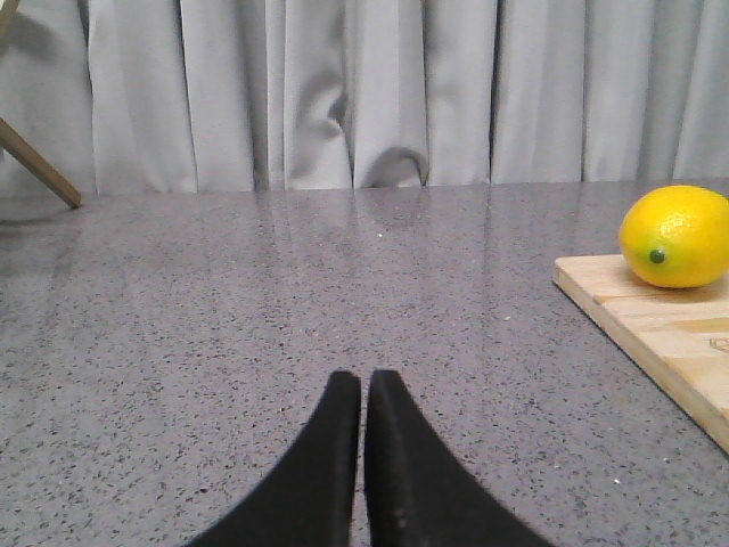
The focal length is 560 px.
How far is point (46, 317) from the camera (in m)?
0.390
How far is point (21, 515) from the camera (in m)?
0.220
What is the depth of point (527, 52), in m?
0.679
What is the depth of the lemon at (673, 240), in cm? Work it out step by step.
Real size ≈ 6.4 cm
Endpoints: (673, 186), (673, 286)
Size in pixels = 286 - 186 = 100 px
Depth = focal length · real size / size in pixels = 560 · 6.4 / 100 = 35.8 cm
